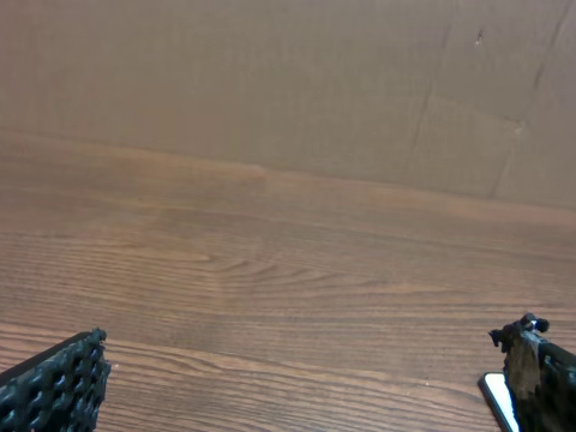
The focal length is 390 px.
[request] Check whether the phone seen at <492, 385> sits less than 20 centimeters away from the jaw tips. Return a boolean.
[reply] False
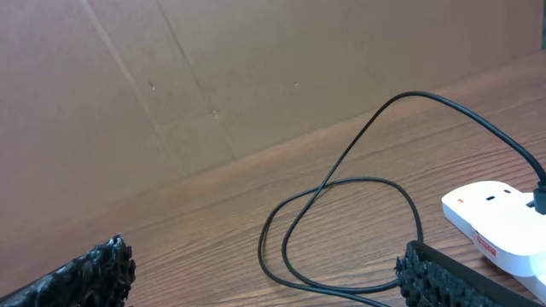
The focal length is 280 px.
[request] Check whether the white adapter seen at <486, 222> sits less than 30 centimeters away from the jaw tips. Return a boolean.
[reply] True
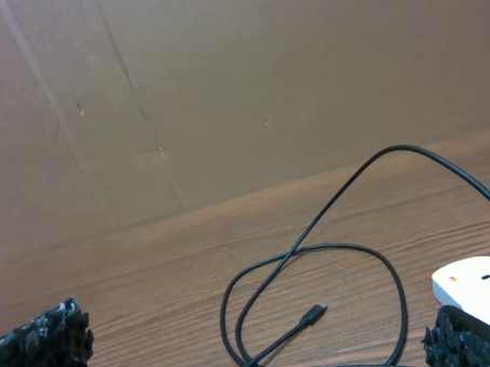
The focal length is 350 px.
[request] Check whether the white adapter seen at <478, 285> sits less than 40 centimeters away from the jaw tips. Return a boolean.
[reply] True
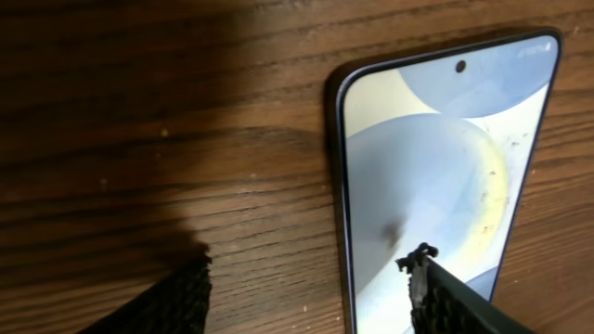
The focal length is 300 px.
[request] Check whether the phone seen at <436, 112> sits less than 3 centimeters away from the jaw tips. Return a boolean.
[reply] False
